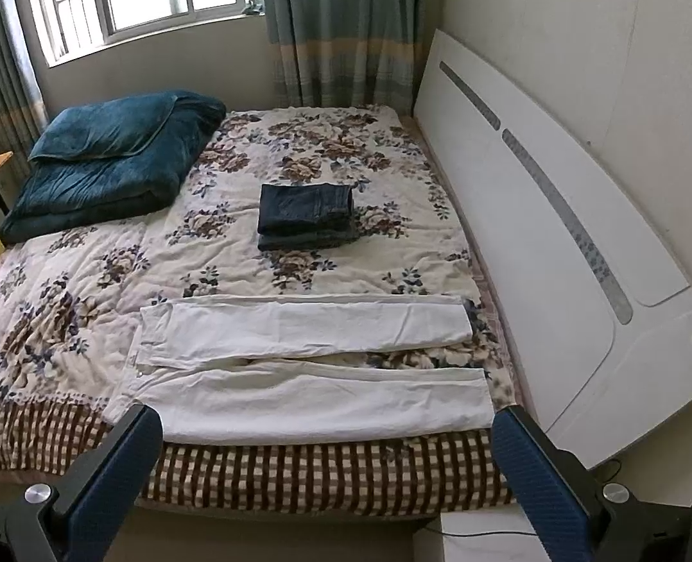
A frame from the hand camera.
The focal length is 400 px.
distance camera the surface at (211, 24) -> 120.6 cm.
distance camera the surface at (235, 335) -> 66.0 cm.
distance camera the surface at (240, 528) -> 71.9 cm.
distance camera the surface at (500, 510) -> 47.7 cm.
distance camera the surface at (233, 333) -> 66.2 cm.
